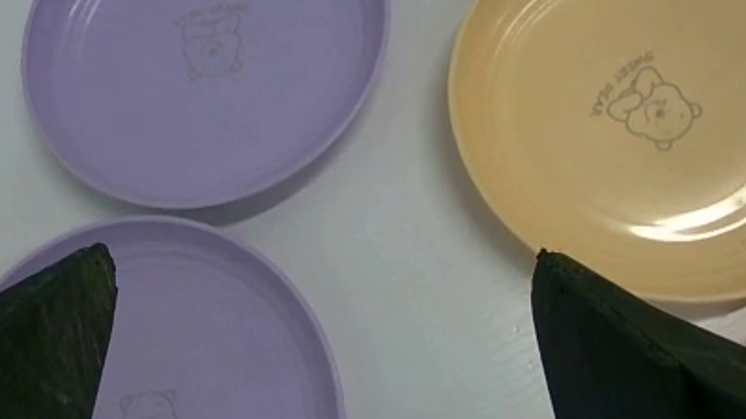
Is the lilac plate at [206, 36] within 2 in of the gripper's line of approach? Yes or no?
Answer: no
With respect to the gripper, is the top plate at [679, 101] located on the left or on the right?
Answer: right
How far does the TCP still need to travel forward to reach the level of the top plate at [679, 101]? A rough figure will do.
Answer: 17 cm
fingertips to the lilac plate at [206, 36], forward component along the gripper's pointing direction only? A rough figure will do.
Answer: 23 cm
